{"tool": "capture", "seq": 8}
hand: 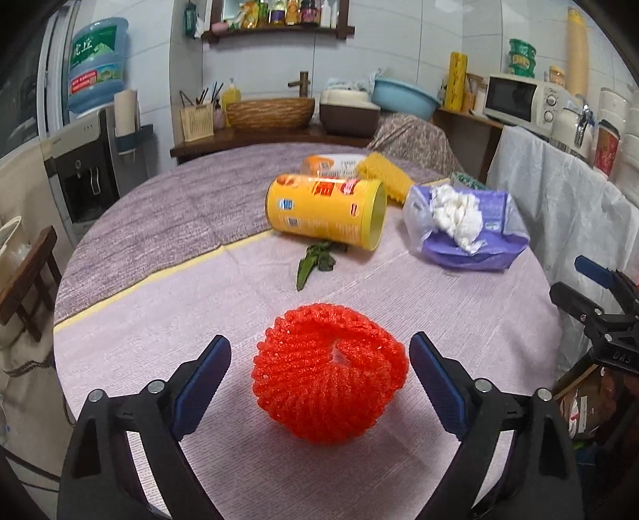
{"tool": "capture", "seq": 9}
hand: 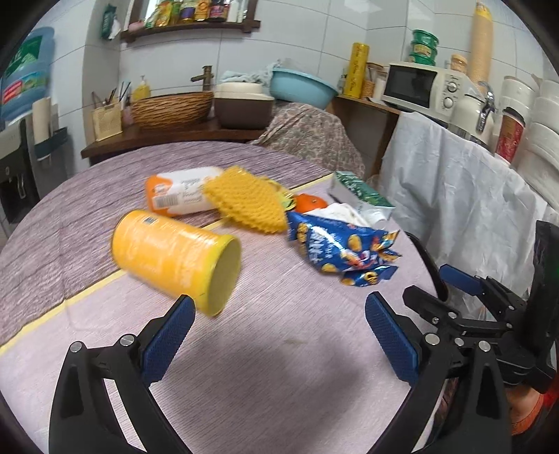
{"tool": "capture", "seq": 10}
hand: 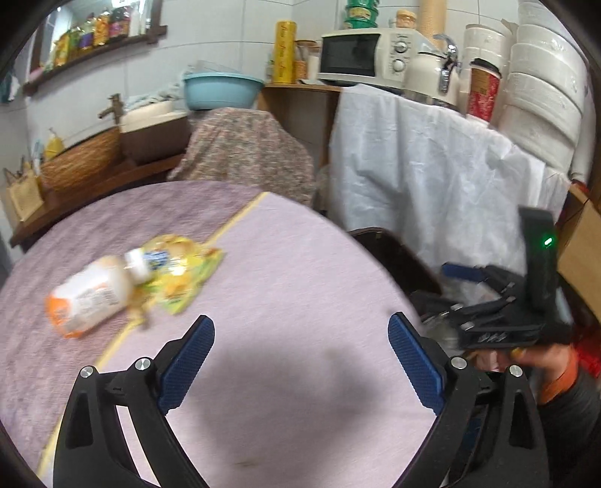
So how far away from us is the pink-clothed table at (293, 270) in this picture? The camera is 26.9 cm from the pink-clothed table at (293, 270).
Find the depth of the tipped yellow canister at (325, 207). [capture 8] The tipped yellow canister at (325, 207) sits about 21.5 cm away.
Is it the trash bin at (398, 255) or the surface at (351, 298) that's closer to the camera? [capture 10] Looks like the surface at (351, 298).
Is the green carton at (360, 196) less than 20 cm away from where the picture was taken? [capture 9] no
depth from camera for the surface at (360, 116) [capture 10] Looks like 59.0 cm.
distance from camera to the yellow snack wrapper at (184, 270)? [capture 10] The camera is 24.2 cm from the yellow snack wrapper at (184, 270).
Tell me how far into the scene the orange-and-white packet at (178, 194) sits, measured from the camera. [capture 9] Estimated at 23.8 cm.
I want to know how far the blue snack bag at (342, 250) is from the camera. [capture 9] Around 21.4 cm.
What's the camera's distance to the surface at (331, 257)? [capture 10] About 29.1 cm.
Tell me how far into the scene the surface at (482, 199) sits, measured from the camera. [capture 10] The depth is 38.7 cm.
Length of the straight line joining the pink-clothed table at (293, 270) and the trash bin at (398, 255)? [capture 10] ~42.0 cm
